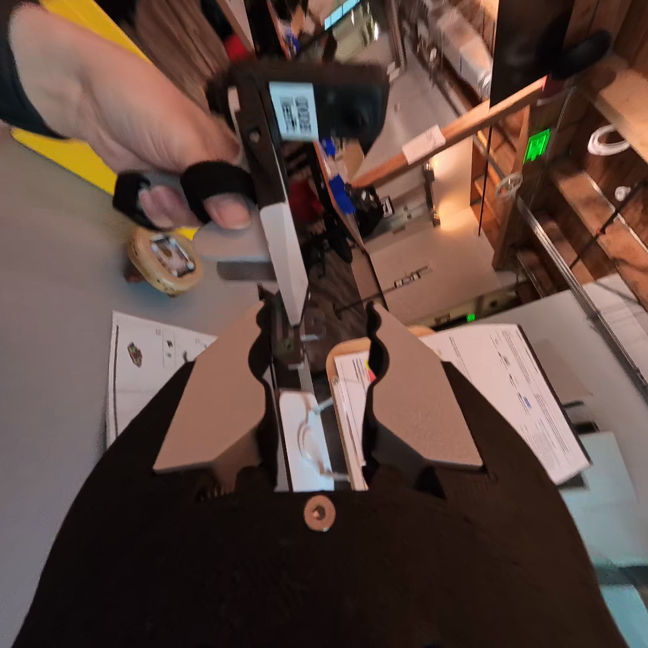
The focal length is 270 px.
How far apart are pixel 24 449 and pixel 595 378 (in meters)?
4.977

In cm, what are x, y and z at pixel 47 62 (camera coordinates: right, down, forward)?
(-13.8, -13.0, 13.5)

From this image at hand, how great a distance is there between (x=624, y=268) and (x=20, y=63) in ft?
15.483

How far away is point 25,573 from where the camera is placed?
8.09 inches

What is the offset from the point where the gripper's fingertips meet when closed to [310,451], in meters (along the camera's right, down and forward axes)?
(-0.027, 0.287, 0.432)

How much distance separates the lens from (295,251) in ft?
0.489

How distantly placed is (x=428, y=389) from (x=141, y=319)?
1.292 ft

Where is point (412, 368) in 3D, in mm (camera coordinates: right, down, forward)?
(29, 14, 88)

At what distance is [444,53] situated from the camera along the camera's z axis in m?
4.005

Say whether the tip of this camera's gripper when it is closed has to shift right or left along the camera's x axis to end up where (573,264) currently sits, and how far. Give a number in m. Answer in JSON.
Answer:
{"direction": "right", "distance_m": 3.438}

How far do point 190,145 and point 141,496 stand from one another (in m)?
0.164

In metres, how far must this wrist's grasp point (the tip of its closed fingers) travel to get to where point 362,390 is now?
0.387

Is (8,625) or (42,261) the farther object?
(42,261)

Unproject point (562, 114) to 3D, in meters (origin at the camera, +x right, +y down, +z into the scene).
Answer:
(2.667, -2.350, 3.046)

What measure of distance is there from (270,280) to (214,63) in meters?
4.064

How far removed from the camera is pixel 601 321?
334.2 centimetres

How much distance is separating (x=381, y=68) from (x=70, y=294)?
36.5 cm

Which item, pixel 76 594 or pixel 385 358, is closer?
pixel 76 594

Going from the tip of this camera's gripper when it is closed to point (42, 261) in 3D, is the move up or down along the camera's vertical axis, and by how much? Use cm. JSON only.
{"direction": "up", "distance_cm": 5.4}

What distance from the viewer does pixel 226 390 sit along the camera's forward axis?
0.265ft

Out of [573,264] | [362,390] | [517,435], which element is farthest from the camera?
[573,264]

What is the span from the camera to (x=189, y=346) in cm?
41.5

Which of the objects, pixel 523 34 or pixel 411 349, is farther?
pixel 523 34

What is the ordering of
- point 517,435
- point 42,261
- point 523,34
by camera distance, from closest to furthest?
point 517,435 < point 42,261 < point 523,34

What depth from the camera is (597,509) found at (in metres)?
3.252

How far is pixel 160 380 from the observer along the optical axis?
35.4 cm

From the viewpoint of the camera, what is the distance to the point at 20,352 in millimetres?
247
